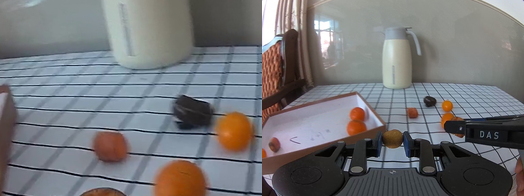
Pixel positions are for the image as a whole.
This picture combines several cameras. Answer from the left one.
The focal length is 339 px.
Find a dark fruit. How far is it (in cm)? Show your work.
Position in the image: (193, 112)
Edge pixels: (171, 112), (213, 112)
Apparent size = 213 - 171 = 42 px
Real size ≈ 4.2 cm
Distance = focal length · real size / apparent size = 339 · 4.2 / 42 = 33.9 cm
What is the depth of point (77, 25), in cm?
67.9
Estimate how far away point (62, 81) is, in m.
0.53
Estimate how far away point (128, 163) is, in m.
0.31
